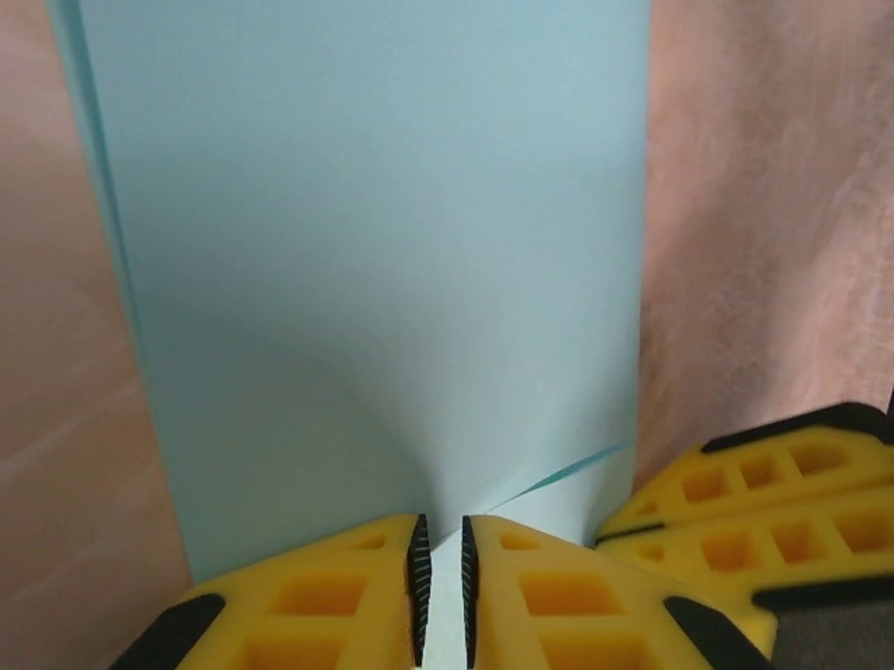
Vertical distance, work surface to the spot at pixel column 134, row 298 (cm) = 0.0
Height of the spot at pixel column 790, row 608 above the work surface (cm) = 4.4
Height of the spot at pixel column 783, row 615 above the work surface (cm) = 4.3
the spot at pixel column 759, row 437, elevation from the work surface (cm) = 2.0
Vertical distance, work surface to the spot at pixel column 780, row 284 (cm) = 0.0
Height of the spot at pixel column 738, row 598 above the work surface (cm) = 3.6
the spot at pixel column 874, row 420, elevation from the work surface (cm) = 3.9
